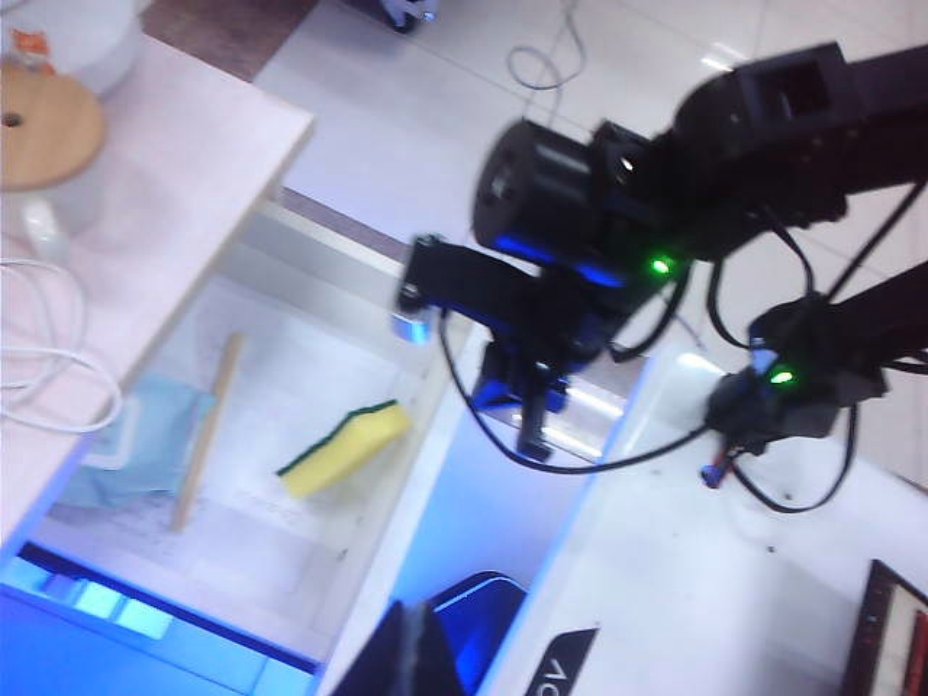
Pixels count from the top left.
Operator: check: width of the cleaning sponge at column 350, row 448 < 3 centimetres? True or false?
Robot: False
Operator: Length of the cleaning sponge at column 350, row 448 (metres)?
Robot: Approximately 0.121 metres
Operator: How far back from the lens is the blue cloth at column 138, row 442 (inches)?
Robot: Approximately 22.4 inches
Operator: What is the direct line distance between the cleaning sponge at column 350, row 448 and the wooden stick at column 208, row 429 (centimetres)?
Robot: Approximately 16.0 centimetres
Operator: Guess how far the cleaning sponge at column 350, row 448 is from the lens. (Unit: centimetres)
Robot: Approximately 54.0 centimetres
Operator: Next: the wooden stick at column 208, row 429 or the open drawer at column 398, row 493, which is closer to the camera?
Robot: The open drawer
